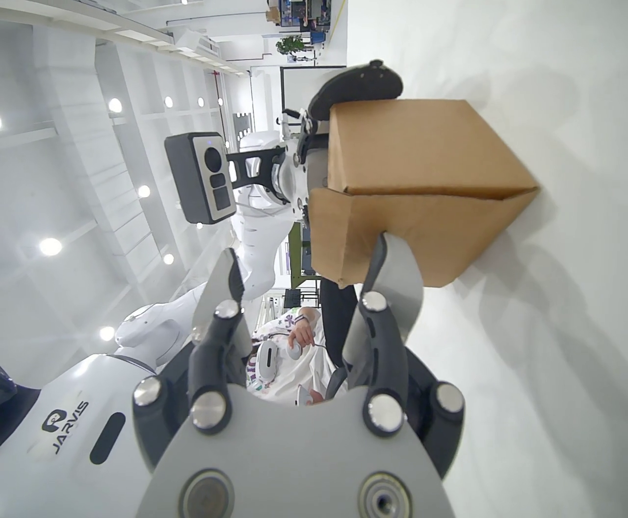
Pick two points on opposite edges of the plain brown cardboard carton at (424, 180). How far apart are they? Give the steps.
Actual size ≈ 10.2 cm
Edge pixels: (423, 276), (425, 100)
Size in the image = √((425 − 423)² + (276 − 100)²) = 176 px
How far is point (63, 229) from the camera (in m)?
3.55
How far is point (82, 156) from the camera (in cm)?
364.0
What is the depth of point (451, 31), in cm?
13.8
